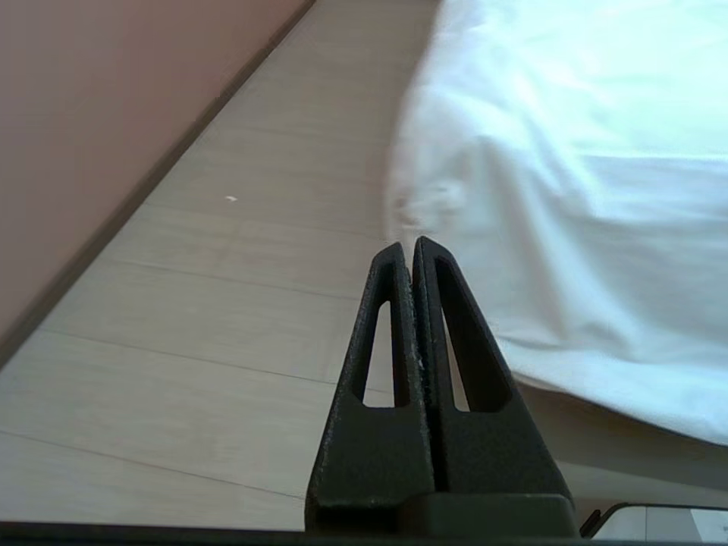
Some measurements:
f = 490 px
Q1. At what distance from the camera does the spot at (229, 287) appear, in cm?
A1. 99.8 cm.

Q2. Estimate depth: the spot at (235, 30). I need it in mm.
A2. 1526 mm.

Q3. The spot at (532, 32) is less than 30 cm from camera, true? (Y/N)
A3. N.

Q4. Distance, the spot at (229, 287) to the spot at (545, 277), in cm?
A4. 71.2 cm.

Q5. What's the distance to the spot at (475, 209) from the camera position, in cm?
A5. 42.3 cm.

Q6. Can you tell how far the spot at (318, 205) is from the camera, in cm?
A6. 118.0 cm.

